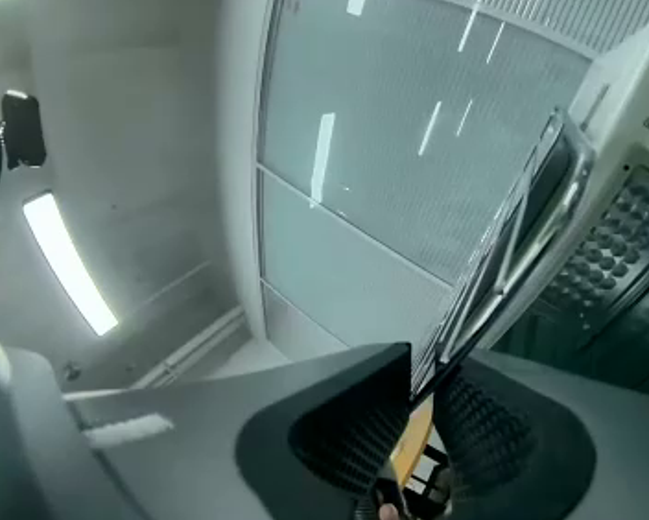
Tell me the distance from the viewpoint to the surface at (306, 170). Measure in m. Number only.
1.44
Could you check which is nearer to the camera, the surface at (266, 183) or the surface at (266, 133)?
surface at (266, 133)
For the surface at (568, 63) and the surface at (196, 37), whose distance to the camera is larger?
surface at (196, 37)
Find the difference in distance from the camera, the surface at (262, 362) versus the surface at (240, 174). Measure in m. Number only.
1.36
Roughly how far is the surface at (266, 183) from the surface at (196, 37) in the actual scene (m)? Number only.
1.09
